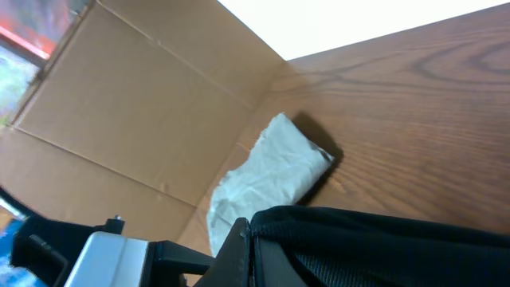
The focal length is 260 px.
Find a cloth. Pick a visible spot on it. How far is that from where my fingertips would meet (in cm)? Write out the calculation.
Where the fingertips would meet: pixel (252, 237), depth ≈ 9.5 cm
Cloth: pixel (269, 182), depth ≈ 48.3 cm
Forward = object depth − fingertip depth = 48.3 − 9.5 = 38.8 cm
Right of the fingertips ≈ 3.2 cm
Down from the fingertips ≈ 4.1 cm
Distance = √(forward² + right² + down²) = √(38.8² + 3.2² + 4.1²) = 39.1 cm
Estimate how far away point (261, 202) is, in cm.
46.5
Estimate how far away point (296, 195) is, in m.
0.445
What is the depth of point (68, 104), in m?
0.674
